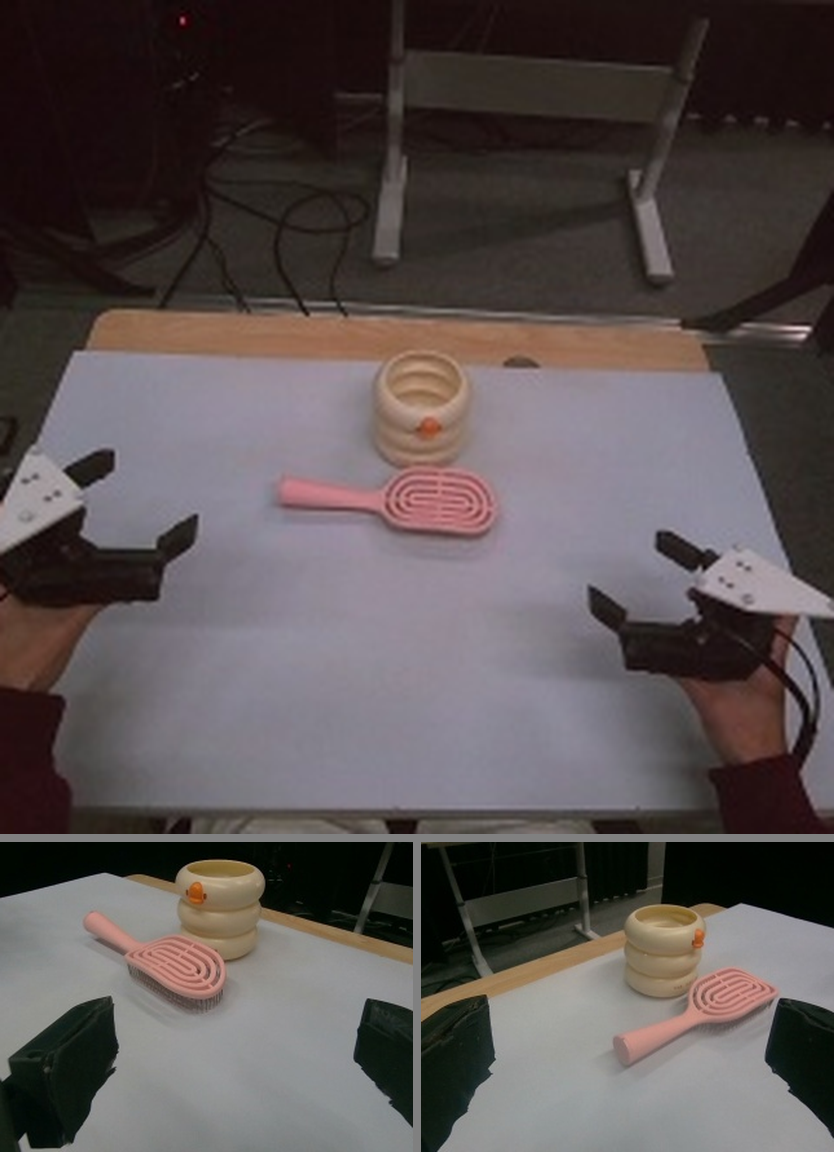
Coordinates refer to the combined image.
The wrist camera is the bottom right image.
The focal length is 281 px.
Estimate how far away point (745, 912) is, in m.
0.608
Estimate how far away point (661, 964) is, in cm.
34.4
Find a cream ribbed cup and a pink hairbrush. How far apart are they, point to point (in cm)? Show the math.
Cream ribbed cup: pixel (664, 949), depth: about 33.1 cm
Pink hairbrush: pixel (696, 1010), depth: about 31.7 cm
Difference across the image: about 7.8 cm
Depth difference = 33.1 - 31.7 = 1.4 cm
Straight-line distance = sqrt(difference across the image^2 + depth difference^2) = sqrt(7.8^2 + 1.4^2) = 7.9 cm
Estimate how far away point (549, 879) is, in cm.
195.4
